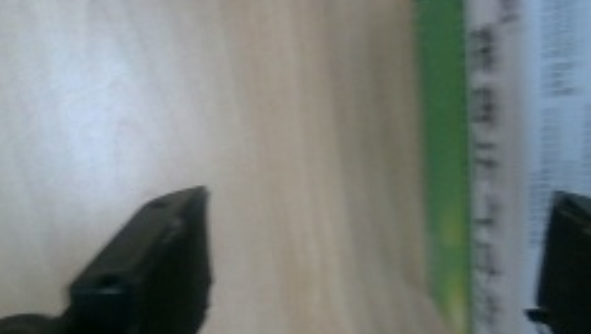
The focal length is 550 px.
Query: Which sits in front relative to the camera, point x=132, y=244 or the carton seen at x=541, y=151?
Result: Point x=132, y=244 is the nearer one.
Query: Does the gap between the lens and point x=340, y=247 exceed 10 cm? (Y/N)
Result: Y
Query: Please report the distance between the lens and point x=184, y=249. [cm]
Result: Close to 8.8 cm.
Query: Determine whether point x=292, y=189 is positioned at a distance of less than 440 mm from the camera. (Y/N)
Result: Y
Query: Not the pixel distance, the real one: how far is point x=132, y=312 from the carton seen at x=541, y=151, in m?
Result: Straight line: 0.110 m.
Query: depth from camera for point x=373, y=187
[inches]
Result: Estimated at 9.1 in.
